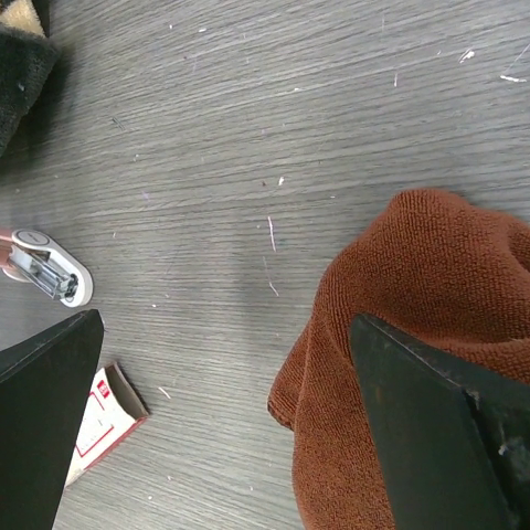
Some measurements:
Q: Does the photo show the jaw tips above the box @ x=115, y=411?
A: yes
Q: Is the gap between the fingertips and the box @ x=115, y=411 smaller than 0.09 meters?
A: no
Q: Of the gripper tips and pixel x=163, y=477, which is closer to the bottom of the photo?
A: pixel x=163, y=477
